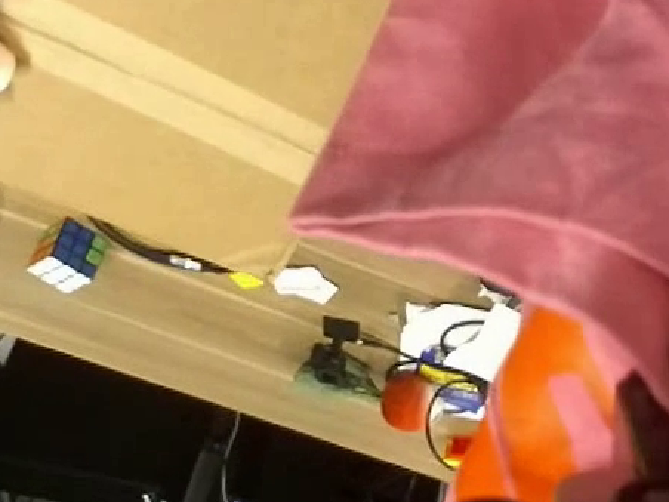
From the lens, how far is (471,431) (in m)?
1.581

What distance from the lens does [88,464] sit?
2.718 m

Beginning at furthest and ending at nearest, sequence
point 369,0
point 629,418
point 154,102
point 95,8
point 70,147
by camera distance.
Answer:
point 70,147 → point 154,102 → point 95,8 → point 369,0 → point 629,418

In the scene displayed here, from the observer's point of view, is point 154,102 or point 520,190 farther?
point 154,102

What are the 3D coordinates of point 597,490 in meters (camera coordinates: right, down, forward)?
(0.038, 0.034, 0.151)

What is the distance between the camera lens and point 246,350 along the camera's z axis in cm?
154.2

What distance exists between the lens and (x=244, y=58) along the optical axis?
63.5 centimetres

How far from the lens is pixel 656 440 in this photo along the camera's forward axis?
14.0 cm

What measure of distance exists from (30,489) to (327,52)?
8.231ft

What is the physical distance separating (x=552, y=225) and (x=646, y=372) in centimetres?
2.4

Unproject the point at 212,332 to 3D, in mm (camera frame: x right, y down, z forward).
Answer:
(-162, 112, 1517)

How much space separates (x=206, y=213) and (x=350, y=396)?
74.0cm

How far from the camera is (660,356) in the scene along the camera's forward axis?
138mm

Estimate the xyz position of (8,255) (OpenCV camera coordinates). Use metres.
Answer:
(-0.413, 0.008, 1.475)

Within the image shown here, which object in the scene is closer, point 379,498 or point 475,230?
point 475,230

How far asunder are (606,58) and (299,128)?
51.9cm

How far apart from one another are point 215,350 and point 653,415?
1.439 m

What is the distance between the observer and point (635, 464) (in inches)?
5.40

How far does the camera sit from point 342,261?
1.293 m

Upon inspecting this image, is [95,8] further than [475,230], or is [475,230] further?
[95,8]

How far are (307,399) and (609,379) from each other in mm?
1399

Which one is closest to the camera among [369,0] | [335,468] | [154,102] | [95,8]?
[369,0]

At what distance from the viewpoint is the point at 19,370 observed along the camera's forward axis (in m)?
2.850
